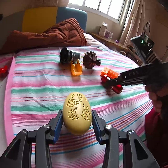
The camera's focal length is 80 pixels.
gripper opening for the yellow carved egg @ x=76, y=114: 40 mm
line length the striped bed sheet @ x=37, y=80 to the yellow carved egg @ x=76, y=114: 141 mm
deeper object, the pink-edged tray @ x=9, y=82 vs the yellow carved egg @ x=76, y=114: the pink-edged tray
